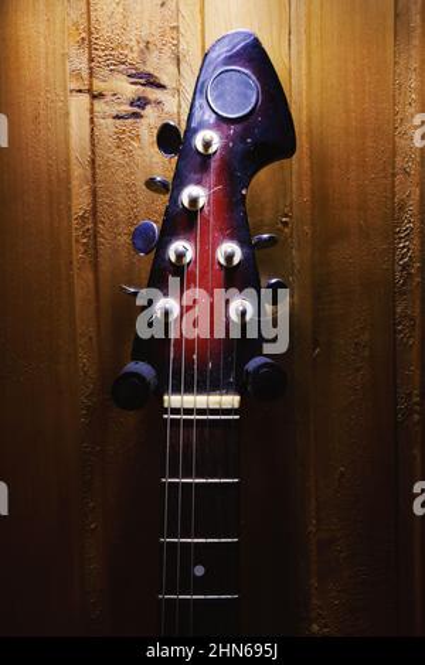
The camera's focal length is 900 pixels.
[request] In the real world, how wide is the fretboard (mm)? Leave out the unit.
[reply] 43
[request] please estimate depth for the electric guitar
Use mm. Leave out the unit.
[reply] 508
